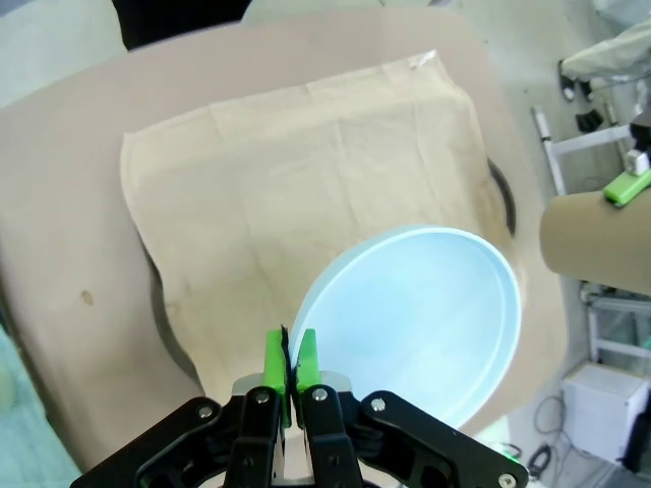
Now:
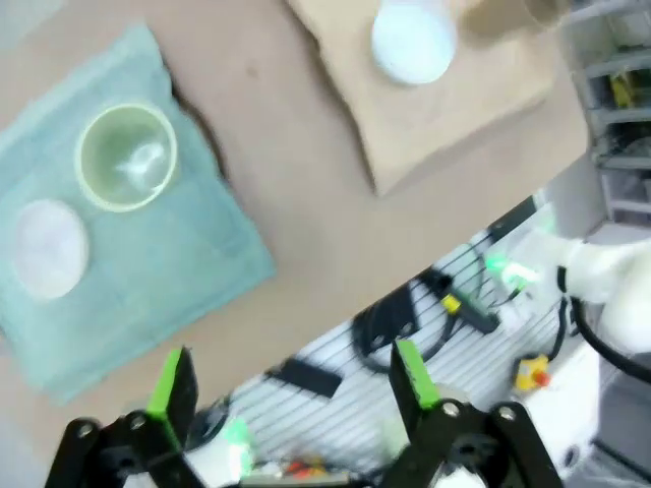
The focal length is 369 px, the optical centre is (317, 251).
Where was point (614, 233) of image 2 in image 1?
[594, 375]
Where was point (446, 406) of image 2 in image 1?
on the gripper
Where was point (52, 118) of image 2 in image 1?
out of view
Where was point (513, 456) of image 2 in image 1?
on the gripper
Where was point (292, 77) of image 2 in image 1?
[135, 312]
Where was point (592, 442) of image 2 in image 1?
out of view
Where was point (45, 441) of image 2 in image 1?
out of view
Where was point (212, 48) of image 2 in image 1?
[46, 256]
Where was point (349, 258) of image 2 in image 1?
out of view
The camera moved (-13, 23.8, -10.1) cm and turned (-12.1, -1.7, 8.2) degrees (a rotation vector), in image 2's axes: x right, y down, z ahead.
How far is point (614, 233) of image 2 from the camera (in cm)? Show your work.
In image 1: (594, 375)
Lens distortion: too large to triangulate
Depth ~ 170.1 cm
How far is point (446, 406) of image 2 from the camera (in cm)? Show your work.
In image 1: it moves with the camera, so can't triangulate
Depth ~ 10.1 cm
